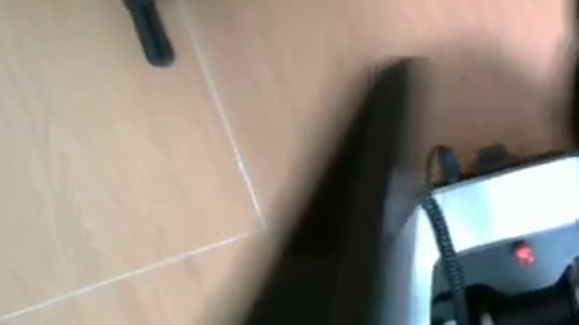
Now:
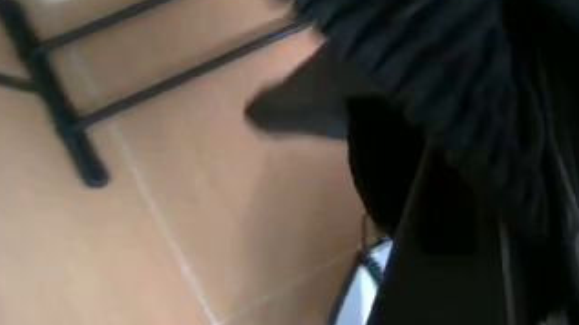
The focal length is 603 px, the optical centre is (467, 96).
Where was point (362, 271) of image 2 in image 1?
[419, 210]
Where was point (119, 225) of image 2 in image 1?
[180, 107]
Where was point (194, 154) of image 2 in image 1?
[262, 45]
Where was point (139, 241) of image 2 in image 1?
[198, 128]
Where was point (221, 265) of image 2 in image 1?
[277, 166]
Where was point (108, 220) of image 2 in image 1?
[170, 100]
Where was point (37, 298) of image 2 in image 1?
[97, 166]
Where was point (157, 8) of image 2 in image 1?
out of view
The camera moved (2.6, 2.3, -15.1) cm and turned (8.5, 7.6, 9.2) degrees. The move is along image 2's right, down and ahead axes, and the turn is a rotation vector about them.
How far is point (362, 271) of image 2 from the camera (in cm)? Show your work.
Same point in image 1: (419, 210)
Lens distortion: small
Corrected for the turn = (419, 210) rotated by (-8.5, -7.6, -9.2) degrees = (361, 322)
Disparity in y = 322 - 271 = 51 px
Pixels from centre = 322 - 96 = 226 px
Depth = (focal length × move down - pixels from centre × move ahead) / disparity = (603 × 2.3 - 226 × (-15.1)) / 51 = (1386.9 - (-3412.6)) / 51 = 4799.5 / 51 = 94.1 cm
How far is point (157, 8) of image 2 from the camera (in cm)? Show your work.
Same point in image 1: out of view, so can't triangulate
Depth ≈ 123.5 cm
